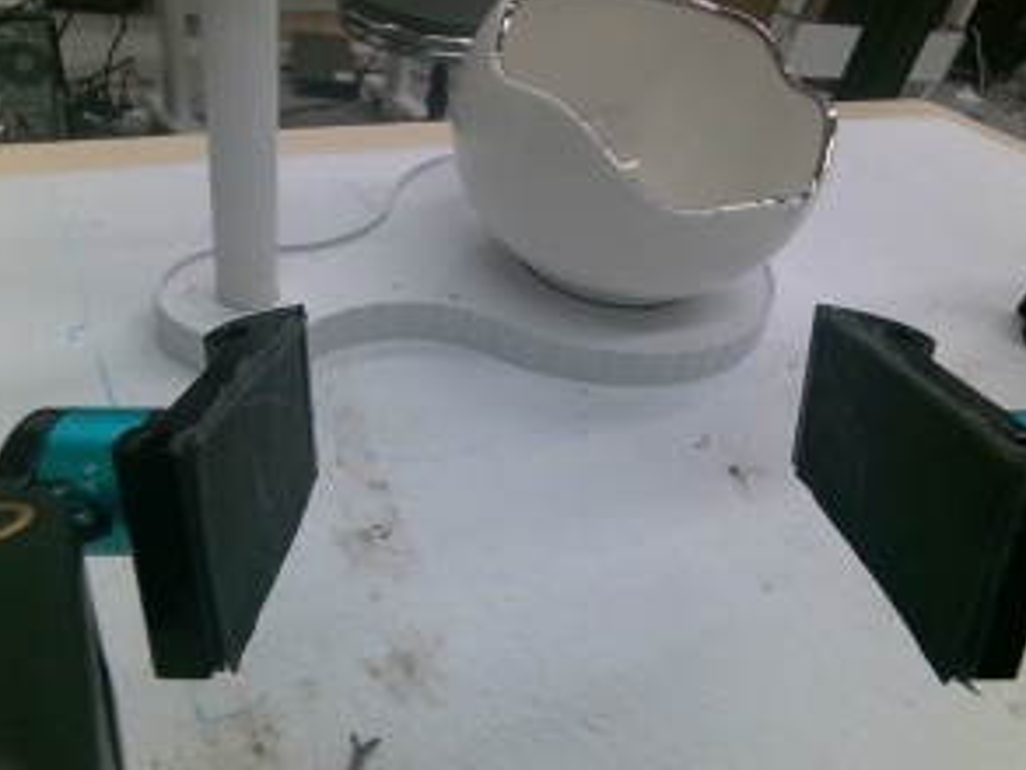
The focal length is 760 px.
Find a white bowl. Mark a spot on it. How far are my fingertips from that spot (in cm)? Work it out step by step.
Where the fingertips would meet: at (555, 400), depth ≈ 11.4 cm
White bowl: at (642, 131), depth ≈ 33.2 cm
Forward = object depth - fingertip depth = 33.2 - 11.4 = 21.8 cm
Right of the fingertips ≈ 5.7 cm
Down from the fingertips ≈ -10.3 cm
Total distance = sqrt(forward^2 + right^2 + down^2) = sqrt(21.8^2 + 5.7^2 + (-10.3)^2) = 24.8 cm
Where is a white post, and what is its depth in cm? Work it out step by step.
Position in the image: (236, 8)
Edge pixels: (209, 121), (276, 118)
Size in pixels = sqrt((276 - 209)^2 + (121 - 118)^2) = 67 px
Physical size ≈ 1.9 cm
Depth = focal length * physical size / size in pixels = 760 * 1.9 / 67 = 21.6 cm
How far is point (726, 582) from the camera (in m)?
0.211
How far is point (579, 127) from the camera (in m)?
0.226
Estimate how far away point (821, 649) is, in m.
0.199
